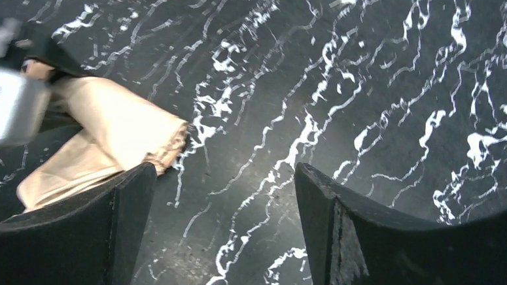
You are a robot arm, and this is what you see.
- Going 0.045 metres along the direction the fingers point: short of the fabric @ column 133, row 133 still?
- yes
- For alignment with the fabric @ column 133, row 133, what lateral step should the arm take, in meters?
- left 0.089 metres
